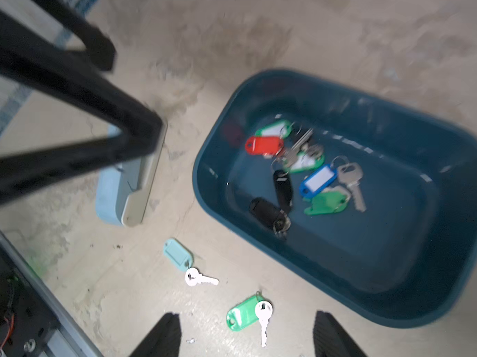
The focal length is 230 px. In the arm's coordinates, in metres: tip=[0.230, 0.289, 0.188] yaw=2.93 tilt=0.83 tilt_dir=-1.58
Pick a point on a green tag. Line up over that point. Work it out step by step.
Green tag: pixel (242, 317)
Where the gripper would land: (283, 302)
Error right in the picture: about -0.045 m
Error up in the picture: about -0.015 m
Picture right, in the arm's axes = (cos(yaw), sin(yaw)) = (cos(2.93), sin(2.93)) = (-0.978, 0.210)
Picture up, in the arm's axes = (-sin(yaw), cos(yaw)) = (-0.210, -0.978)
Move = error right * picture right + error up * picture up = -0.045 * (-0.978, 0.210) + (-0.015) * (-0.210, -0.978) = (0.047, 0.005) m
Goal = tip + move = (0.230, 0.289) + (0.047, 0.005) = (0.277, 0.294) m
Distance to move = sqrt(0.047^2 + 0.005^2) = 0.047 m
Already lined up (within 0.02 m)? 0.047 >= 0.02, so no
